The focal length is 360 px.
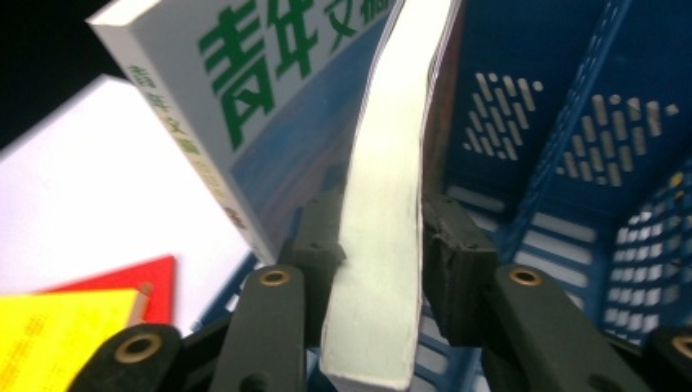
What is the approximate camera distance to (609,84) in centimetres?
23.7

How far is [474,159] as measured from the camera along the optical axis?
34.5cm

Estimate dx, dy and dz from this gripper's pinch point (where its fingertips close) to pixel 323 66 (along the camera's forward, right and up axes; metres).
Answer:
(0.099, -0.022, 0.084)

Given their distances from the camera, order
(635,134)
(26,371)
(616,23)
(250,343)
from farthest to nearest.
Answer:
(26,371)
(635,134)
(616,23)
(250,343)

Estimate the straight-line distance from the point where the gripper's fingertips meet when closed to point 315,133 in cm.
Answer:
12.7

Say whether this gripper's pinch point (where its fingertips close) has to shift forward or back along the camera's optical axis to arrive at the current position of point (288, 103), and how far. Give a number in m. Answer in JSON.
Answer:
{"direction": "forward", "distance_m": 0.082}

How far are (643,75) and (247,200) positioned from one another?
256 millimetres

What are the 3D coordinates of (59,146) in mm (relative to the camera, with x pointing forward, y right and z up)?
(512, -416, 73)

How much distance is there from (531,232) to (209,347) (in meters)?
0.339

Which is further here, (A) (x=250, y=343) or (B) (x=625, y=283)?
(B) (x=625, y=283)

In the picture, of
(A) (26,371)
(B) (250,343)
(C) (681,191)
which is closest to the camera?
(B) (250,343)

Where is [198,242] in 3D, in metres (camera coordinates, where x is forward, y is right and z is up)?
(0.381, -0.158, -0.050)

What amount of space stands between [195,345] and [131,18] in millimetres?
105

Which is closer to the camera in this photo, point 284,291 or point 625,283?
point 284,291

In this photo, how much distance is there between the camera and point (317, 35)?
19.7 cm

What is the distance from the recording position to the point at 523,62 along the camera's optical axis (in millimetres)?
253

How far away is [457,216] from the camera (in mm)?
87

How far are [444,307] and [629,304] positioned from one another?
0.781 ft

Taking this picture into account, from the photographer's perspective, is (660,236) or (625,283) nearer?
(660,236)

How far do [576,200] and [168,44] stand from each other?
34.3 centimetres

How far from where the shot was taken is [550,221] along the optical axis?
339 mm

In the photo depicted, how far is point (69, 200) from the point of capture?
443 millimetres

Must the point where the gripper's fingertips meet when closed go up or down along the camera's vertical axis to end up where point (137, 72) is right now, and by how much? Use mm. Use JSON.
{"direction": "up", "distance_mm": 50}

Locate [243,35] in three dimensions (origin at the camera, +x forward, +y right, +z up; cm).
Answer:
(15.5, -4.4, 7.0)

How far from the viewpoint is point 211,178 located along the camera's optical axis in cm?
17.2

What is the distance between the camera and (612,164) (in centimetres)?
28.0

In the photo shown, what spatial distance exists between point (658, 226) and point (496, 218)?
0.128m
